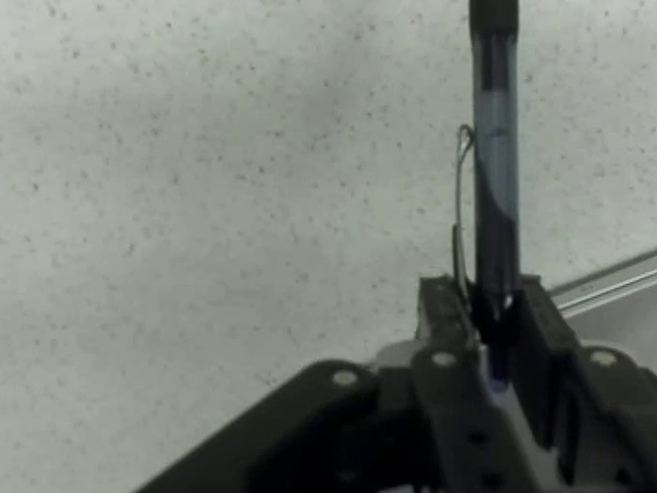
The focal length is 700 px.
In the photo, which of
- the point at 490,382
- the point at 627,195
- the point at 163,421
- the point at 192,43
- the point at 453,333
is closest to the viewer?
the point at 453,333

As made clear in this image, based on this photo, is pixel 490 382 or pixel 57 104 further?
pixel 57 104

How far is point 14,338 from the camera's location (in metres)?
0.280

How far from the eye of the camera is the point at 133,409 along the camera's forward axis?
0.982 ft

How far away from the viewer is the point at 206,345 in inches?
11.25

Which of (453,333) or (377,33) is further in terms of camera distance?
(377,33)

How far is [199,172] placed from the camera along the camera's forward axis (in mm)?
251

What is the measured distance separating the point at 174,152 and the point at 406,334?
117 millimetres

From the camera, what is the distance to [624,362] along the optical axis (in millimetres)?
126

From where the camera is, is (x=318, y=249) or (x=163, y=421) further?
(x=163, y=421)

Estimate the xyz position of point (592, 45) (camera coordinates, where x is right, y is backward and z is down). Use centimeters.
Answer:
(9.0, -23.5, -6.8)

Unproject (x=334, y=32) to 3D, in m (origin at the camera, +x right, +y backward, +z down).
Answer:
(0.002, -0.230, -0.070)

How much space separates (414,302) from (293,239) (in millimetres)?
56

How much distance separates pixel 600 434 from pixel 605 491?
0.033ft

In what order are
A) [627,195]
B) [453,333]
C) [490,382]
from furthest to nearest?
[627,195] → [490,382] → [453,333]

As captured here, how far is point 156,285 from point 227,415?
0.228 ft

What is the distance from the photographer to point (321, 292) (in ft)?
0.907

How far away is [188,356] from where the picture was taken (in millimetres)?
288

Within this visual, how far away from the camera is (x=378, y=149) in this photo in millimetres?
249

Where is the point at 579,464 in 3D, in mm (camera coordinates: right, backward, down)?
(42, -118, 37)

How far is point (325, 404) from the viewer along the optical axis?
11.3 centimetres

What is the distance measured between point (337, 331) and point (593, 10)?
5.97 inches

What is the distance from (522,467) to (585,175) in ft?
0.620
